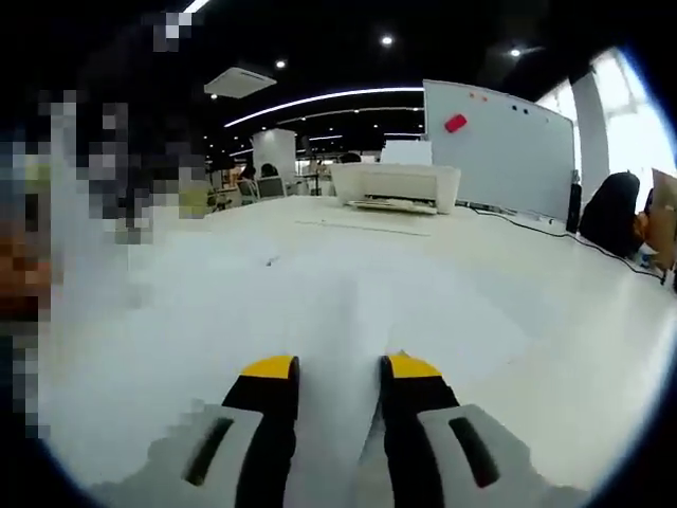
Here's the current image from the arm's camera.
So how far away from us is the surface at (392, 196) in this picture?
Roughly 0.726 m.
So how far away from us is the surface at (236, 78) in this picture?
Roughly 2.155 m.
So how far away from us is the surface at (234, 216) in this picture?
Roughly 0.628 m.
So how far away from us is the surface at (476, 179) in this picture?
Roughly 0.838 m.
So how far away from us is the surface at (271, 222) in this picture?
Roughly 0.509 m.
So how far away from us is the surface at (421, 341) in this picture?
Roughly 0.135 m.
